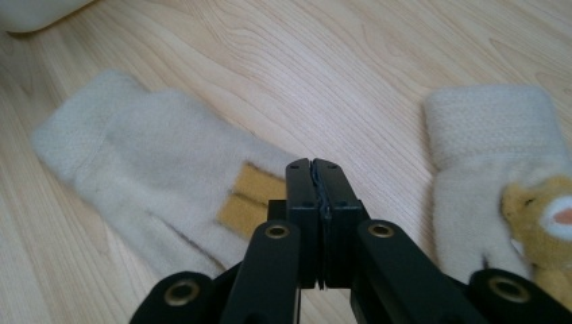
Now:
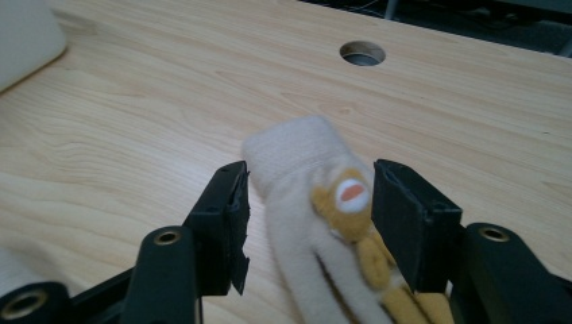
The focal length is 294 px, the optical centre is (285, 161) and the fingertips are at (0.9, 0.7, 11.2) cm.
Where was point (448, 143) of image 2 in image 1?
out of view
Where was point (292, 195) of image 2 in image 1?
[479, 181]
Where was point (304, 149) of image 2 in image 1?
[514, 131]
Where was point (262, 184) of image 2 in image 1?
[442, 152]
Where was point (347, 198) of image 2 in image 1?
[563, 220]
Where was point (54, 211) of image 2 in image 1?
[221, 98]
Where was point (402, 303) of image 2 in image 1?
out of view
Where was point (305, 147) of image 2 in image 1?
[516, 130]
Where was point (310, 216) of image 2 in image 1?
[493, 215]
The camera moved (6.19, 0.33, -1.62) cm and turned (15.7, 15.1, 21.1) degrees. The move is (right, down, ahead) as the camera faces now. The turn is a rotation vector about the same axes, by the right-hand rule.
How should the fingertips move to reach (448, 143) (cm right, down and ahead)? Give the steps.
In image 1: out of view, so can't triangulate
Depth: about 24.0 cm
Right of the camera = (x - centre x) * depth / focal length = (448 - 285) * 24.0 / 294 = 13.3 cm
Down from the camera = (y - centre y) * depth / focal length = (143 - 161) * 24.0 / 294 = -1.5 cm
From the fingertips = (right, down, depth) - fingertips = (13.3, -1.5, 24.0) - (0.9, 0.7, 11.2) = (12.4, -2.2, 12.8) cm
Between the fingers? no
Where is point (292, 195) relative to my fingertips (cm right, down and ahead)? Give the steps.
In image 1: (479, 181)
Lens distortion: small
Without the rotation = (479, 181) rotated by (-15.7, -15.1, -21.1) degrees = (395, 204)
Parallax in x = 395 - 292 = 103 px
Pixels from centre = 395 - 285 = 110 px
Depth = (focal length * move right - pixels from centre * move ahead) / parallax = (294 * 6.19 - 110 * (-1.62)) / 103 = (1819.86 - (-178.2)) / 103 = 1998.06 / 103 = 19.4 cm
Right of the camera = (x - centre x) * depth / focal length = (292 - 285) * 19.4 / 294 = 0.5 cm
Down from the camera = (y - centre y) * depth / focal length = (195 - 161) * 19.4 / 294 = 2.2 cm
From the fingertips = (right, down, depth) - fingertips = (0.5, 2.2, 19.4) - (0.9, 0.7, 11.2) = (-0.4, 1.5, 8.2) cm
Between the fingers? no
